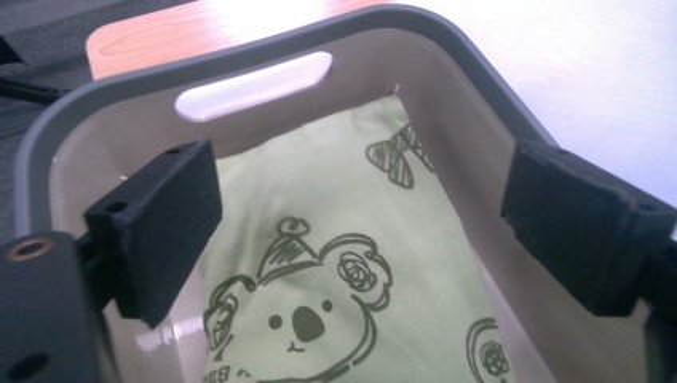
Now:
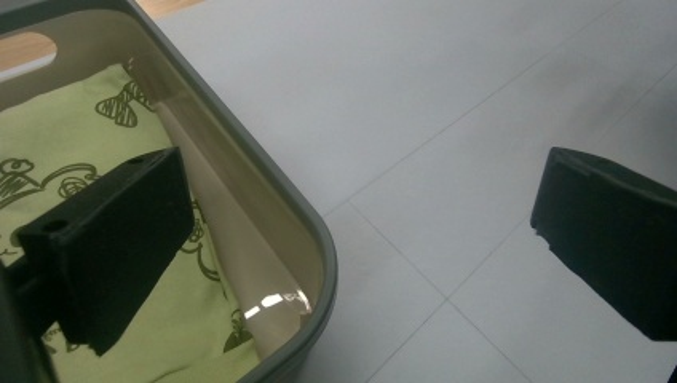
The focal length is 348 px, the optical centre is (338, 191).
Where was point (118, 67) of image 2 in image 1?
[398, 104]
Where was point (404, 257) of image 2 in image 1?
out of view
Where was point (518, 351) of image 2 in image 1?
out of view
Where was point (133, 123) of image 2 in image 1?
[409, 183]
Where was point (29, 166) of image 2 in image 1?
[305, 228]
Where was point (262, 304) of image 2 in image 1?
out of view
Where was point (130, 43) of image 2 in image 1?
[410, 71]
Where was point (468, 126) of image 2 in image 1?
out of view
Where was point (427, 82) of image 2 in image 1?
out of view
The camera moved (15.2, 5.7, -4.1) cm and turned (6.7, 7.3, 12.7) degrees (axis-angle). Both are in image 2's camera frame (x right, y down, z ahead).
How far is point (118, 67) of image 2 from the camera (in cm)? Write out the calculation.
Same point in image 1: (398, 104)
Lens distortion: small
Corrected for the turn = (398, 104) rotated by (-6.7, -7.3, -12.7) degrees = (337, 141)
Disparity in x = 337 − 118 = 219 px
Pixels from centre = 337 − 338 = -1 px
Depth = (focal length × move right − pixels from centre × move ahead) ÷ disparity = (348 × 15.2 − (-1) × (-4.1)) ÷ 219 = (5289.6 − 4.1) ÷ 219 = 5285.5 ÷ 219 = 24.1 cm
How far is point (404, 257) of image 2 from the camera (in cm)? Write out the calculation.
Same point in image 1: out of view, so can't triangulate
Depth ≈ 22.4 cm
